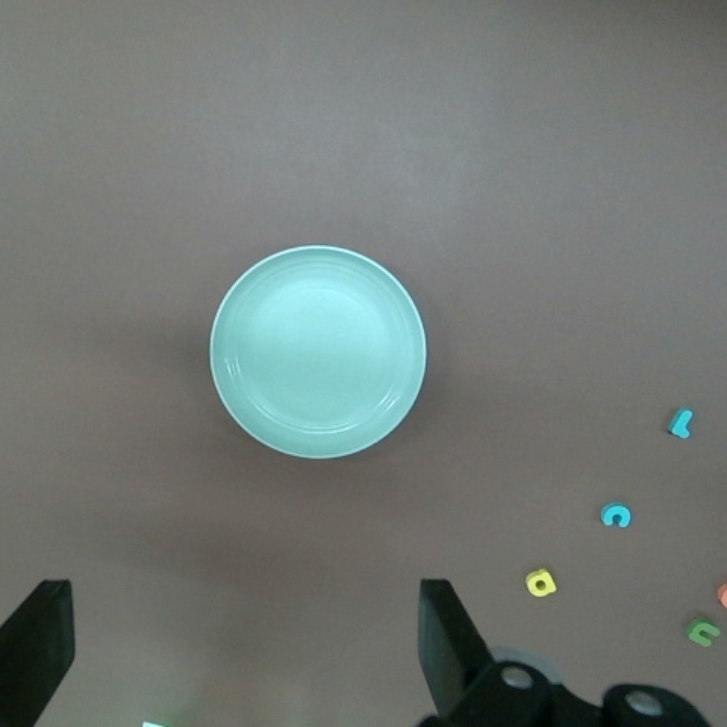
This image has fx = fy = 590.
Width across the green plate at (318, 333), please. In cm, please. I'd say 19.5 centimeters.
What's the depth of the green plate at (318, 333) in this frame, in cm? 54.9 centimeters, roughly.
